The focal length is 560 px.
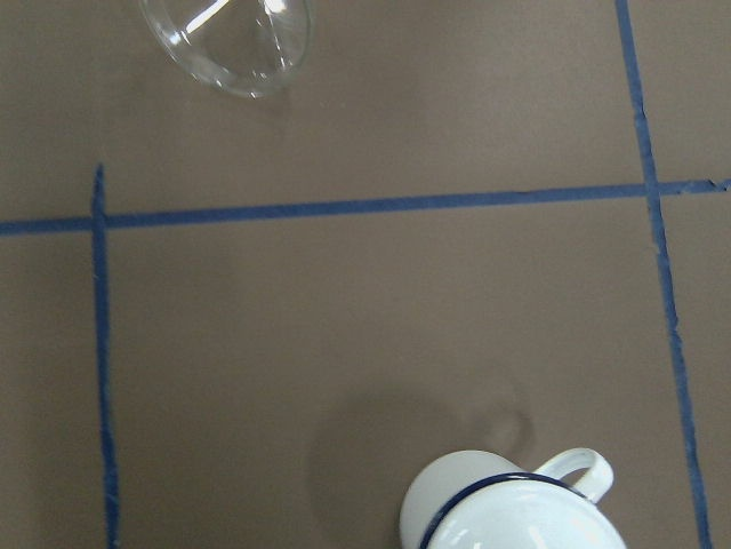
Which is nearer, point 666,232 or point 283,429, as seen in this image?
point 283,429

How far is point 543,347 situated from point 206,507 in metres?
0.226

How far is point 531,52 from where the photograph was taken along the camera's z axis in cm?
38.9

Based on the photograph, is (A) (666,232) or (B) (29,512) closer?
(B) (29,512)

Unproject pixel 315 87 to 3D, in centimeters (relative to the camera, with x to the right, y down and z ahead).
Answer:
(-6.5, -12.3, 36.7)

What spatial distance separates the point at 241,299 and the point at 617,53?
306mm

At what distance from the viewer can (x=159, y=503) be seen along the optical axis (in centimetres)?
32.4

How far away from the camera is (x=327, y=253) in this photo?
1.156 feet

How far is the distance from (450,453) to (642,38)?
1.043 ft

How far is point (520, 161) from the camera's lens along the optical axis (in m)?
0.374

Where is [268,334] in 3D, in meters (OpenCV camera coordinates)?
(-0.089, 0.037, 0.343)

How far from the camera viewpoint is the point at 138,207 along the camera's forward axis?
344 mm

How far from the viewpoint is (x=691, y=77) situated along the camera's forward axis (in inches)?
15.63

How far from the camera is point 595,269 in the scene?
1.215 feet

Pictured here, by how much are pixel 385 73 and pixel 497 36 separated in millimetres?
84

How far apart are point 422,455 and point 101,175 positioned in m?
0.257

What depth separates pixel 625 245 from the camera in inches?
14.75

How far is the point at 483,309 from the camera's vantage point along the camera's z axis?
14.07 inches

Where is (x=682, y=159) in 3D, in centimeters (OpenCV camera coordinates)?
(18.7, -8.0, 38.8)

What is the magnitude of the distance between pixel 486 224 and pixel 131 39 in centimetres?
25.7
